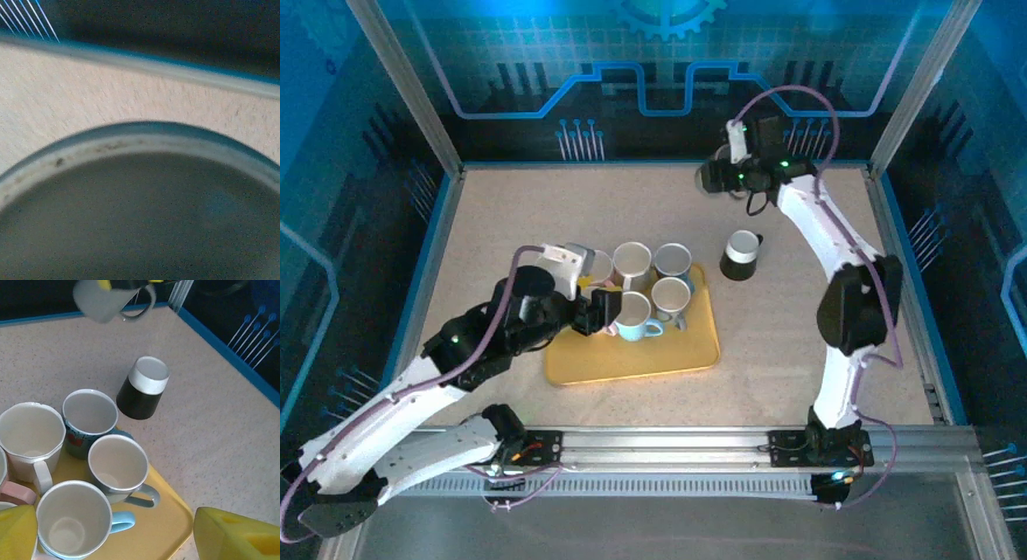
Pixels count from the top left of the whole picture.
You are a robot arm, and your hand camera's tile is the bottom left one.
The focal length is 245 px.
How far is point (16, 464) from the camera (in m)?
0.29
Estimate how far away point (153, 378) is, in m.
0.43
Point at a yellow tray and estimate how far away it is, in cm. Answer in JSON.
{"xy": [162, 531], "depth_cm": 37.6}
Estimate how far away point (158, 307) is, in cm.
82.1
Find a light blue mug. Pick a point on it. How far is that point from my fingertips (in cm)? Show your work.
Where the fingertips would meet: pixel (114, 519), depth ≈ 9.3 cm
Light blue mug: pixel (76, 520), depth ≈ 34.7 cm
Ahead = object depth - fingertip depth = 34.7 - 9.3 = 25.4 cm
Right of the fingertips ≈ -5.2 cm
Down from the fingertips ≈ 9.5 cm
Straight-line distance = √(ahead² + right² + down²) = √(25.4² + (-5.2)² + 9.5²) = 27.6 cm
